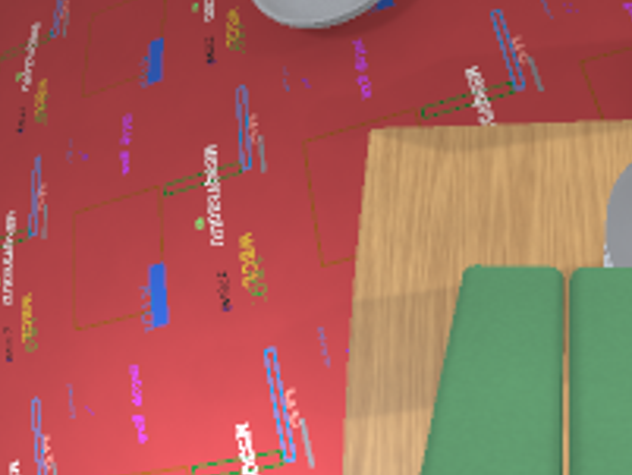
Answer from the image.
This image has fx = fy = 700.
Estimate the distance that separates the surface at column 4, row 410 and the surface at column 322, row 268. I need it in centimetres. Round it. 27cm
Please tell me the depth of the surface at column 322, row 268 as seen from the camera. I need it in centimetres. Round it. 42cm
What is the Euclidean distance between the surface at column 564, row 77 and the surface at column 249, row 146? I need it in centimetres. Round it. 21cm
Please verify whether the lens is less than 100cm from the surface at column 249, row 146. Yes
